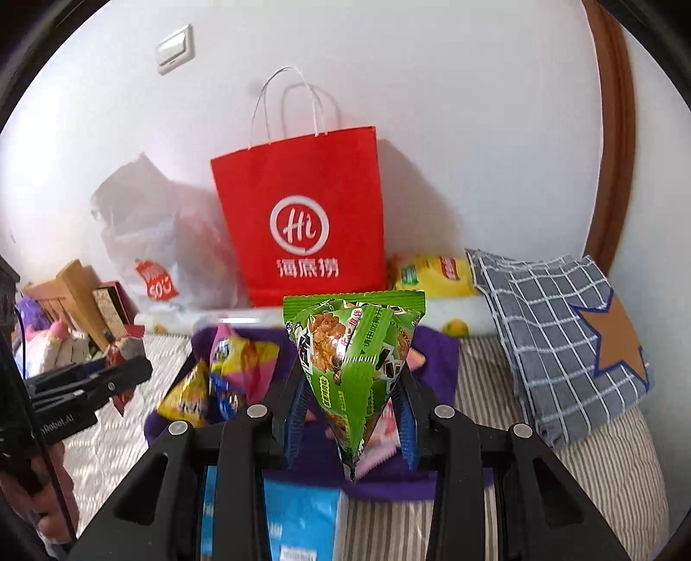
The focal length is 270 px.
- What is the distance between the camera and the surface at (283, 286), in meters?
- 0.406 m
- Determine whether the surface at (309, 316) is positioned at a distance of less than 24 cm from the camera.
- yes
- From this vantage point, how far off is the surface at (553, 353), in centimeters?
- 25.8 cm
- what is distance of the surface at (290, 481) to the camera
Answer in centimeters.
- 17.2 cm
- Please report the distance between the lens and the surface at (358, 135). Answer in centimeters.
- 25.7 cm
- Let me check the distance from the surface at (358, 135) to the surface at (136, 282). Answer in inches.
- 18.6 in
